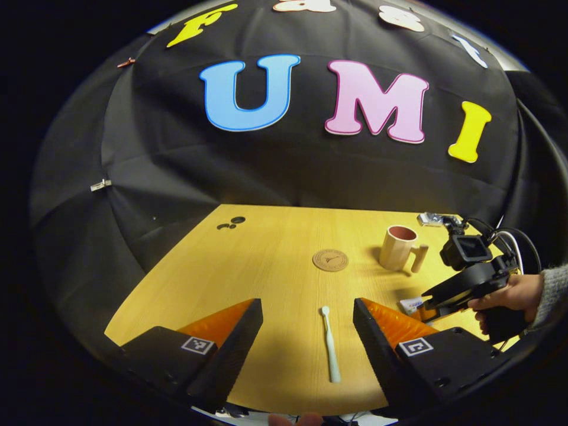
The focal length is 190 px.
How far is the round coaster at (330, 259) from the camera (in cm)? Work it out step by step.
Real size ~ 9.1 cm
Edges: (312, 260), (348, 260)
Size in pixels = 348 - 312 = 36 px
Depth = focal length * real size / size in pixels = 190 * 9.1 / 36 = 48.0 cm
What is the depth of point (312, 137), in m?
0.554
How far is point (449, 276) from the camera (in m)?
0.379
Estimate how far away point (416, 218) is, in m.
0.709
